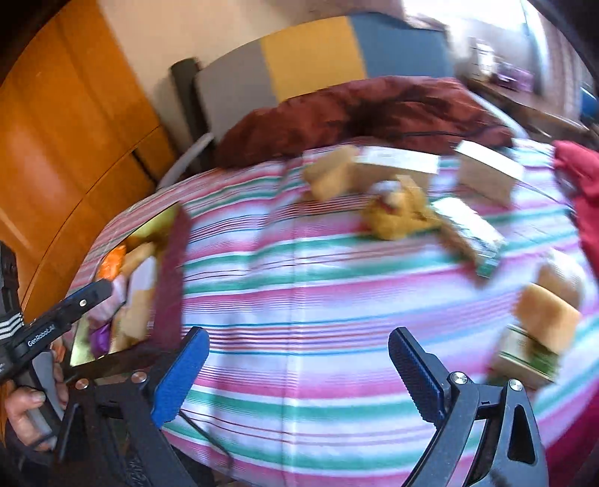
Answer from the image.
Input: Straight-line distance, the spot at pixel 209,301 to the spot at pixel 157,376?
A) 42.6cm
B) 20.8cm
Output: B
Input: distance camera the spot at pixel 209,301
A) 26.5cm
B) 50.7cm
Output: A
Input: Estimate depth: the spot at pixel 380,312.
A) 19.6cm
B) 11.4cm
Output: A
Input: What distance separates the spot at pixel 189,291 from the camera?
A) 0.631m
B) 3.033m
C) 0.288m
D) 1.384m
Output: C
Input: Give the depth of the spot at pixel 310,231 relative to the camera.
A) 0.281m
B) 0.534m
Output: A
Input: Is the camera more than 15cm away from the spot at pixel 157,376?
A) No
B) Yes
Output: A
